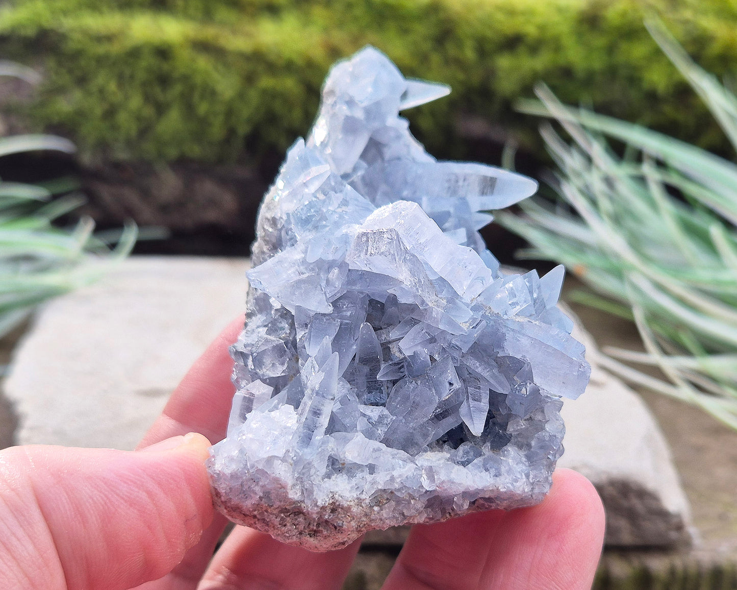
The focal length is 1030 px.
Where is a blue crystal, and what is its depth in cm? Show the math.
Pixel: (388, 335)
Endpoints: (385, 526), (388, 62)
Apparent span = sqrt((388 - 385)^2 + (526 - 62)^2) = 464 px
Actual span ≈ 7.6 cm
Depth = focal length * actual span / apparent span = 1030 * 7.6 / 464 = 16.9 cm
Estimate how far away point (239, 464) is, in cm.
16.2
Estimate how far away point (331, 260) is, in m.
0.169
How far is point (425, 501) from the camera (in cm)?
16.6
